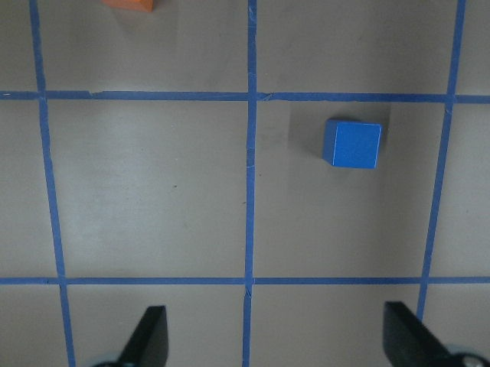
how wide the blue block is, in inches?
2.6 in
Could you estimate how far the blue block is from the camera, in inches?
15.3 in
